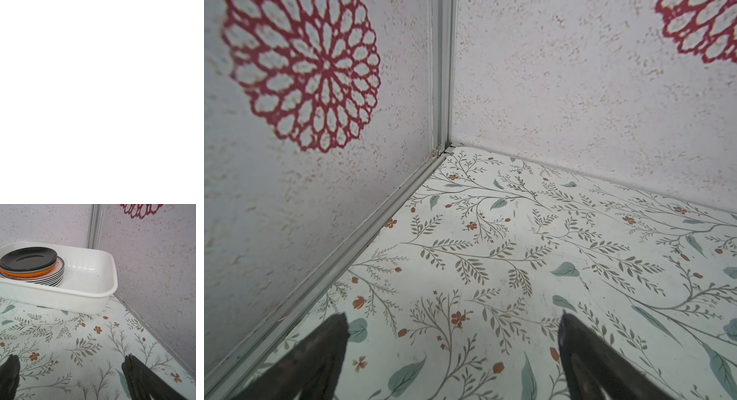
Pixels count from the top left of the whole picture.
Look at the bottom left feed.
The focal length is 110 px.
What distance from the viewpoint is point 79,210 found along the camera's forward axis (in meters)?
0.399

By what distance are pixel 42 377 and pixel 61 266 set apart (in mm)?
248

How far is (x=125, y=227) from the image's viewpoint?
35.0cm

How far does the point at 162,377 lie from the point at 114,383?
0.256 feet

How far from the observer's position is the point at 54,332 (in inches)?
8.12

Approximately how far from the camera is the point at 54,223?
1.231ft

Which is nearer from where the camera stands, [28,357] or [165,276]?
[28,357]

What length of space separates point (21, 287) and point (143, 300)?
1.034 ft

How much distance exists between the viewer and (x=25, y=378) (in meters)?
0.142

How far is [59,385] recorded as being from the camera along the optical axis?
0.489 ft

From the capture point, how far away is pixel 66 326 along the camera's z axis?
222 mm

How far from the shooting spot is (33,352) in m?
0.170

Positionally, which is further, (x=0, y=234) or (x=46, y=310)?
(x=0, y=234)

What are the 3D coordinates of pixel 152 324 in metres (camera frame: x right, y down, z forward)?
(0.140, 0.057, 0.335)

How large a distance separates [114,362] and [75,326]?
9.2 centimetres

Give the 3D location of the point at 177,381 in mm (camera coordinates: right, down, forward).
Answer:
(116, 113, 199)

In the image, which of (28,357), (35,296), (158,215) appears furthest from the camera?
(158,215)

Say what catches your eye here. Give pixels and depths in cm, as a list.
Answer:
- black plate [28, 258]: 28.0 cm
- bin [54, 298]: 21.1 cm
